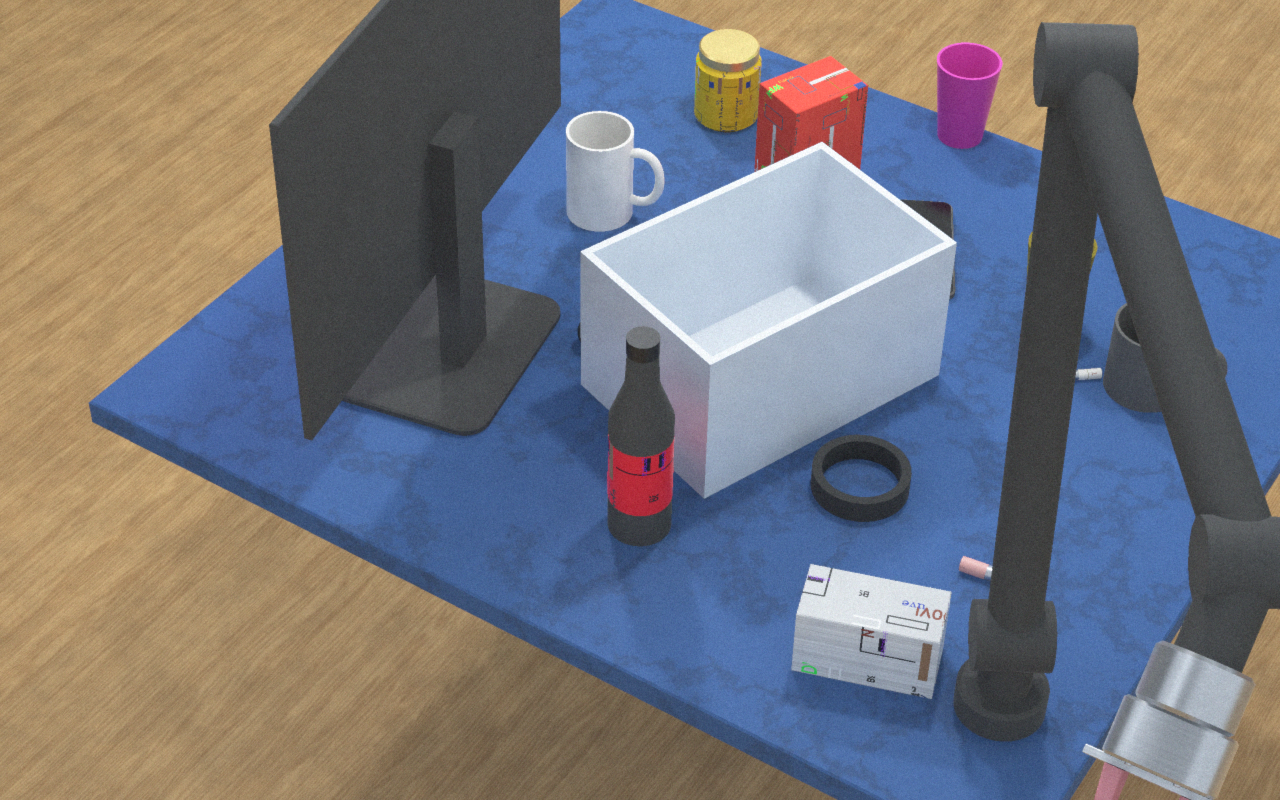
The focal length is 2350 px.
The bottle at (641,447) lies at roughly 2.10 m from the camera.
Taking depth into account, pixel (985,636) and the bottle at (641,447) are 0.36 m apart.
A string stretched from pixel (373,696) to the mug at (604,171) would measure 0.76 m.
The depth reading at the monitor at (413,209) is 2.19 m.
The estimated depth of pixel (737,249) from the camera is 2.37 m.
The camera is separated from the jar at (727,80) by 2.61 m.
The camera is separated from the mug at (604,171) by 2.48 m.
